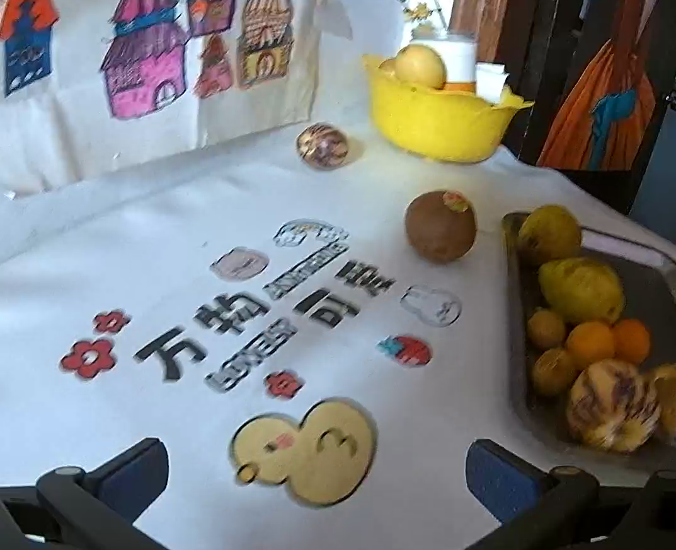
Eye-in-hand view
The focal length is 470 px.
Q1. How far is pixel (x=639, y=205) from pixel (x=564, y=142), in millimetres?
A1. 975 millimetres.

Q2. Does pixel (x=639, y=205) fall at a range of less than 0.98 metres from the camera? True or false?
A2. False.

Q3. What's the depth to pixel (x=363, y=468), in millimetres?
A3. 197 millimetres.

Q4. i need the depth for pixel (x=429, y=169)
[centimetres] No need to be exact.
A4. 53 centimetres.

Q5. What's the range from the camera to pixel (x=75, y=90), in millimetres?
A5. 273 millimetres.

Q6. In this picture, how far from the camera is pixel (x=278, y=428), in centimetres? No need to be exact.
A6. 21 centimetres.

